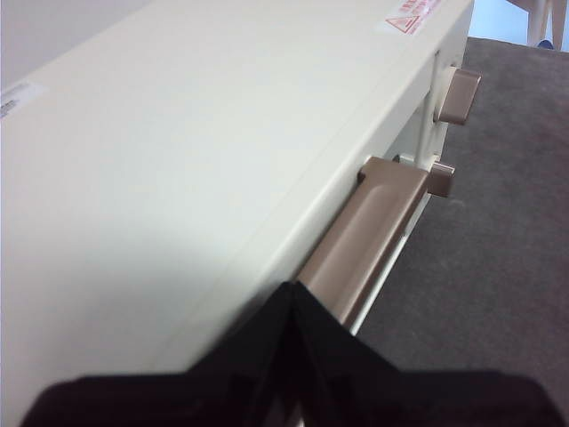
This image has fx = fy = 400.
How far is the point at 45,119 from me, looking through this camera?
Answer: 20.0 cm
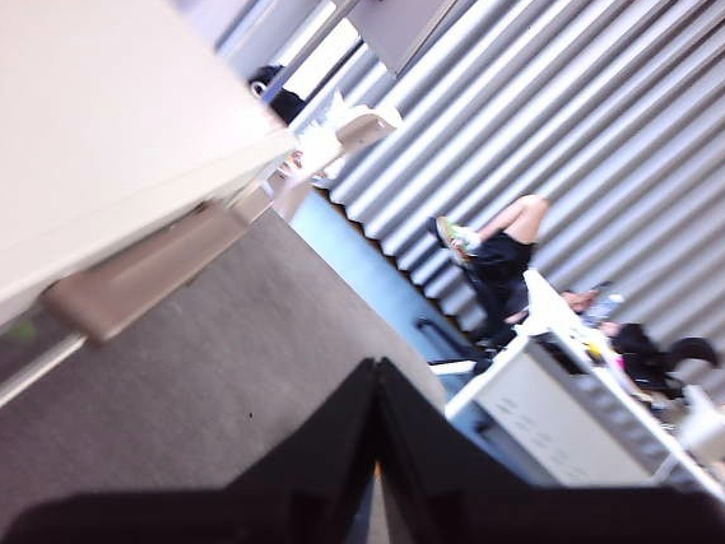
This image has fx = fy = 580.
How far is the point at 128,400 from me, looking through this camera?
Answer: 43.5 cm
